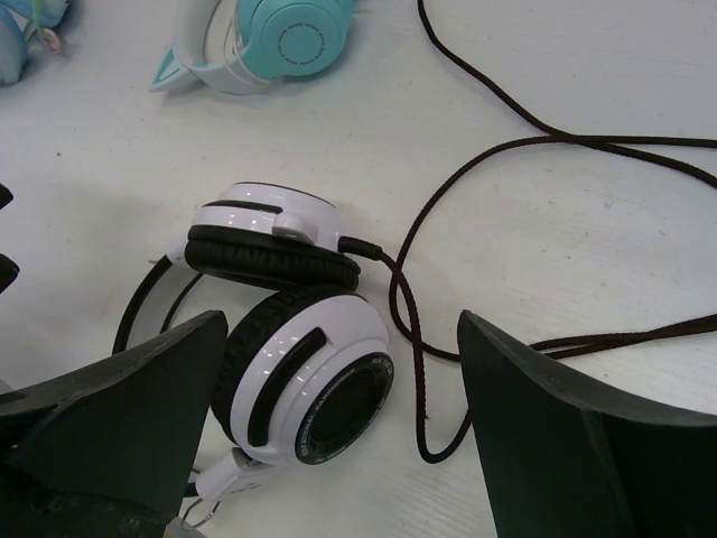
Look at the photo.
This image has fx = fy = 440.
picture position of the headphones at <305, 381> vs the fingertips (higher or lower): Lower.
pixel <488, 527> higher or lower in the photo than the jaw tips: Lower.
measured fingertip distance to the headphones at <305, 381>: 5.7 cm.
